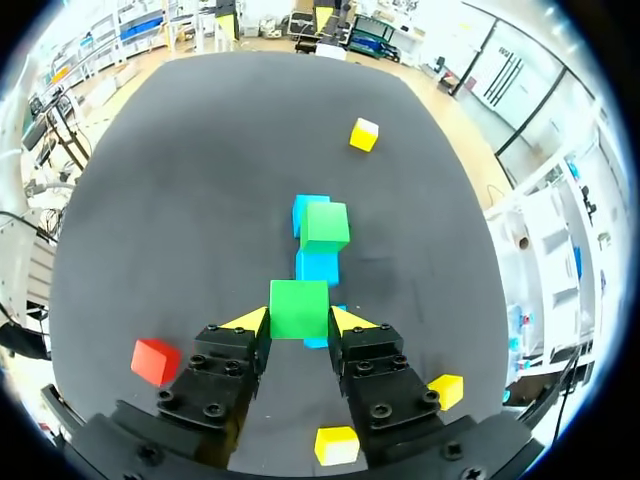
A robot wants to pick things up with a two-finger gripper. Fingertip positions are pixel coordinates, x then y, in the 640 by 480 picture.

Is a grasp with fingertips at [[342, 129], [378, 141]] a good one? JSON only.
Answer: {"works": true}

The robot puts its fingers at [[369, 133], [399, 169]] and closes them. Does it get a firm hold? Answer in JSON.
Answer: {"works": false, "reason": "slips"}

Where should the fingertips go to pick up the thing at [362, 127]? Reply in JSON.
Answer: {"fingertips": [[344, 131], [378, 146]]}

